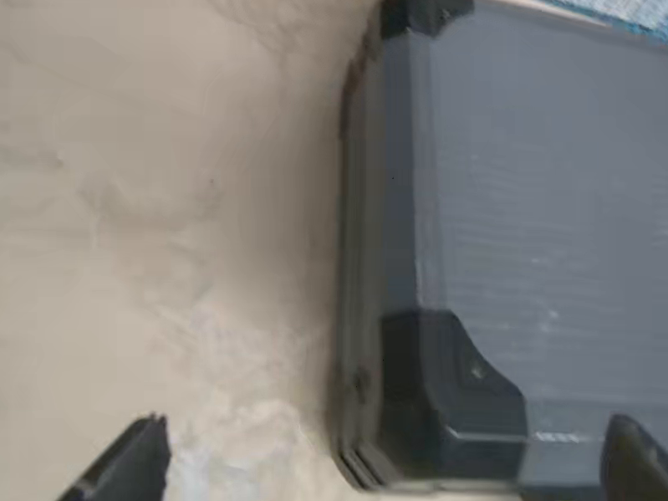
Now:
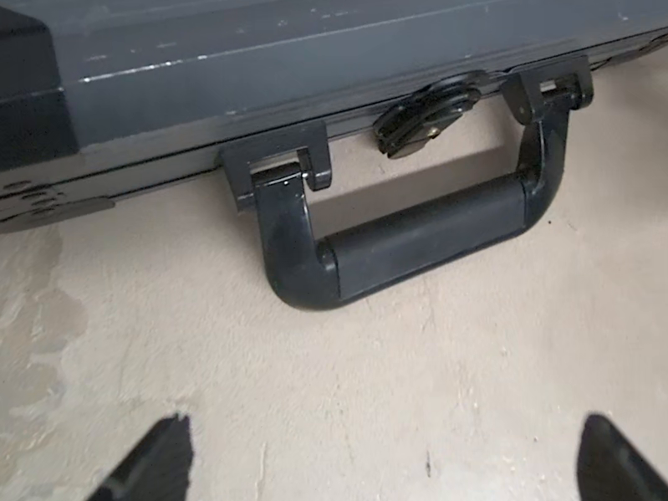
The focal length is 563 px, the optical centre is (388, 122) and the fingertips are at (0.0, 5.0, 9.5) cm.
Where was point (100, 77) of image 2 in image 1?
[547, 436]
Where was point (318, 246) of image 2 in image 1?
out of view
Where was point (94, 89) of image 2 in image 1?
[542, 444]
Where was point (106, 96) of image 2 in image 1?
[545, 449]
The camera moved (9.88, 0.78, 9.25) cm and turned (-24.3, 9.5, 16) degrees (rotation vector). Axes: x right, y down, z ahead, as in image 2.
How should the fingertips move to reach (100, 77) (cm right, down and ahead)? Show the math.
In image 1: (547, 436)
Lens distortion: small
With the camera's turn undone = (547, 436) rotated by (24.3, -9.5, -16) degrees = (476, 132)
Parallax in x = 476 - 100 = 376 px
Pixels from centre = 476 - 388 = 88 px
Depth = (focal length * move right - pixels from centre * move ahead) / parallax = (563 * 9.88 - 88 * 9.25) / 376 = (5562.44 - 814) / 376 = 4748.44 / 376 = 12.6 cm
Right of the camera = (x - centre x) * depth / focal length = (100 - 388) * 12.6 / 563 = -6.4 cm
Down from the camera = (y - centre y) * depth / focal length = (77 - 122) * 12.6 / 563 = -1.0 cm
From the fingertips = (right, down, depth) - fingertips = (-6.4, -1.0, 12.6) - (0.0, 5.0, 9.5) = (-6.4, -6.0, 3.1) cm
Would closing now pinch that exact spot? no
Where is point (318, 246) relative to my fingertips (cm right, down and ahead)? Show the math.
In image 1: out of view, so can't triangulate
Depth by eye: about 21.1 cm
Right of the camera: about -2.6 cm
Down from the camera: about 4.4 cm
From the fingertips = (right, down, depth) - fingertips = (-2.6, 4.4, 21.1) - (0.0, 5.0, 9.5) = (-2.6, -0.6, 11.6) cm
Would closing now pinch that exact spot? no
